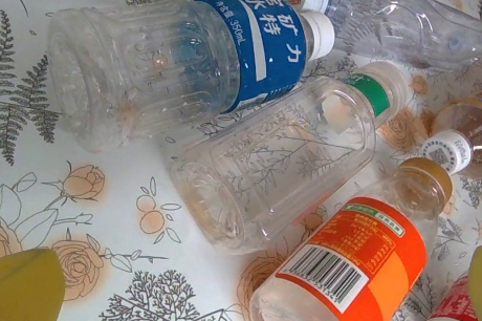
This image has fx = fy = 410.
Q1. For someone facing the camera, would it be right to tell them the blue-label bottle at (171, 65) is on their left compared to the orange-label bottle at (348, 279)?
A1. no

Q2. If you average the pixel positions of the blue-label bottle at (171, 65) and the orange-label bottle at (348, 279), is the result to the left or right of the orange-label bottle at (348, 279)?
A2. left

